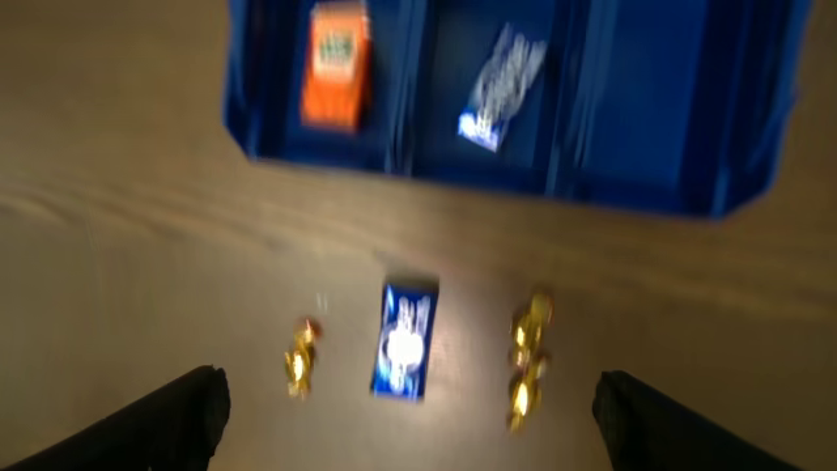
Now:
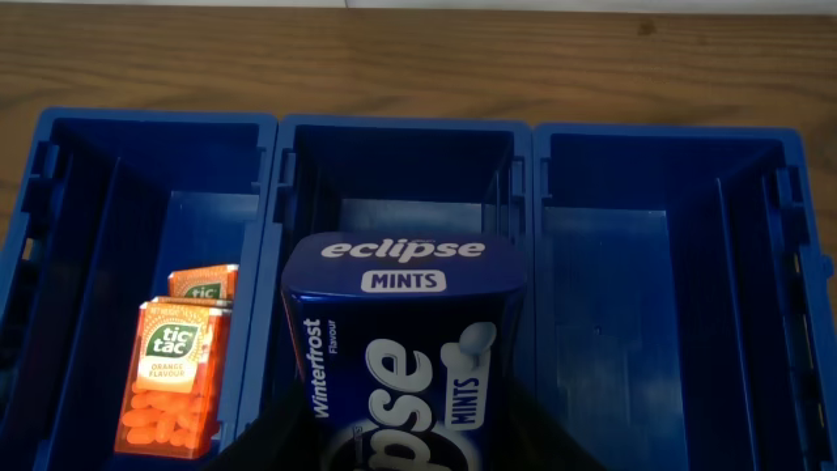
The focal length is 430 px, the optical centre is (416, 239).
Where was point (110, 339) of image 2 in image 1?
[283, 51]
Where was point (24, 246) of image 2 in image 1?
out of view
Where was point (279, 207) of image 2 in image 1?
out of view
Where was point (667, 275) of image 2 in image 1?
[695, 44]
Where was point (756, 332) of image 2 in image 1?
[749, 62]
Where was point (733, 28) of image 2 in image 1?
out of view
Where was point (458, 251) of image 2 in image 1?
moved
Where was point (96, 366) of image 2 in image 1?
[277, 67]
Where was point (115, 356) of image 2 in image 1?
[285, 66]
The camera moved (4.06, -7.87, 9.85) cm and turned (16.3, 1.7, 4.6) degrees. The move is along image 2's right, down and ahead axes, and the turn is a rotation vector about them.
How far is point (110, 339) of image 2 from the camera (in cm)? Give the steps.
Match in image 1: (283, 51)
Lens distortion: small
Without the rotation = (283, 51) rotated by (-16.3, -1.7, -4.6) degrees = (270, 193)
Parallax in x = 270 − 110 = 160 px
Pixels from centre = 270 − 416 = -146 px
Depth = (focal length × move right − pixels from centre × move ahead) / parallax = (430 × 4.06 − (-146) × 9.85) / 160 = (1745.8 − (-1438.1)) / 160 = 3183.9 / 160 = 19.9 cm
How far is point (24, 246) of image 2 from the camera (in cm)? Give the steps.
Match in image 1: out of view, so can't triangulate
Depth by eye ≈ 15.9 cm
